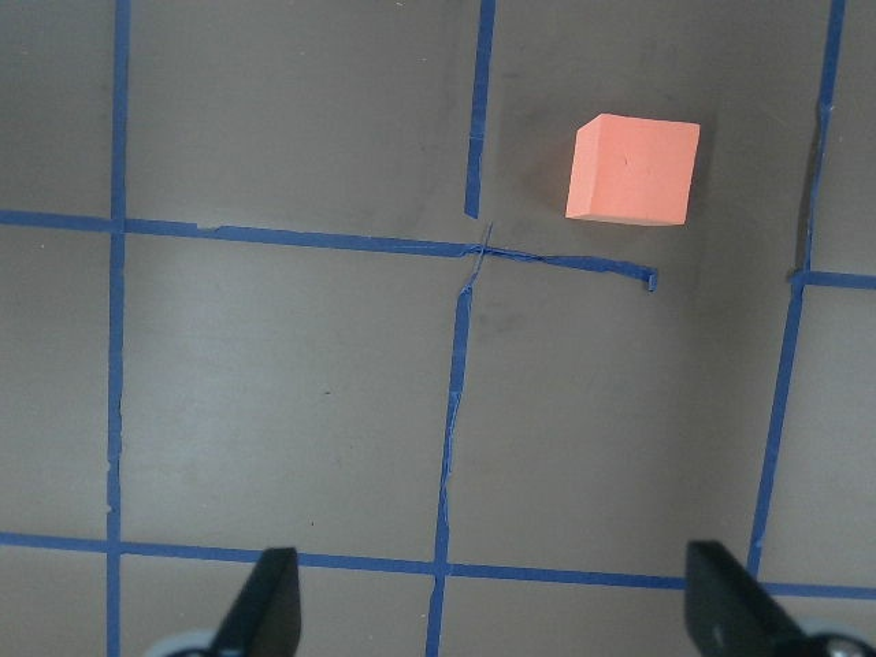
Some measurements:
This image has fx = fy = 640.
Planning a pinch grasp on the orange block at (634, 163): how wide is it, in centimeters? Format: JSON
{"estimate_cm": 7.7}
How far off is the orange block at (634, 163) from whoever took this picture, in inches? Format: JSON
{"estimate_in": 15.0}
